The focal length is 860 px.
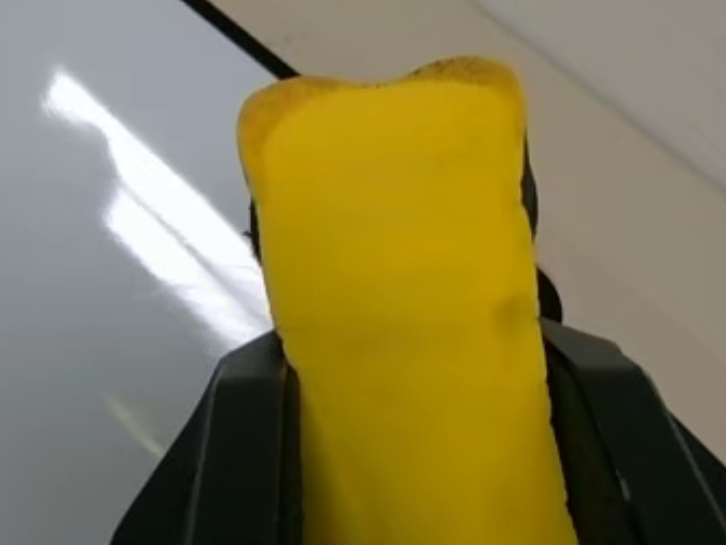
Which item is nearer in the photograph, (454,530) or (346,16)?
(454,530)

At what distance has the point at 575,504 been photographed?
75 millimetres

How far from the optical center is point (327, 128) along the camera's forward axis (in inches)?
3.51

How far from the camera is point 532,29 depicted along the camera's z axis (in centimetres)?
26.0

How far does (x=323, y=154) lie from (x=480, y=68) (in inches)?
0.88

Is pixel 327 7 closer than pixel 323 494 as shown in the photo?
No

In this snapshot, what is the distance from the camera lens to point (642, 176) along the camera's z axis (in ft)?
0.83

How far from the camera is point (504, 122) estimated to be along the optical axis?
3.63 inches

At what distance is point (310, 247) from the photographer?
84 mm

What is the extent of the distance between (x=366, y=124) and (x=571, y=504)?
4.2 cm

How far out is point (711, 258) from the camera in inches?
9.76

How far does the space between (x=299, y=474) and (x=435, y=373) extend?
0.01m

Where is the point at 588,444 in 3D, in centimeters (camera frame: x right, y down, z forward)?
(1.9, 1.5, 7.3)

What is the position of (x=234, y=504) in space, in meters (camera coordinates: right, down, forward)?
(-0.010, 0.018, 0.065)

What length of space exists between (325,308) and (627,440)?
29 mm

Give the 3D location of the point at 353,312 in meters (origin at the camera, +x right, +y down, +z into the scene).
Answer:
(-0.001, 0.004, 0.080)

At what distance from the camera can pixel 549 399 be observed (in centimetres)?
8.2

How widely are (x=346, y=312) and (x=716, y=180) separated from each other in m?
0.20

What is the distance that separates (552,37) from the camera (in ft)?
0.85

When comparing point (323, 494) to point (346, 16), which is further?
point (346, 16)
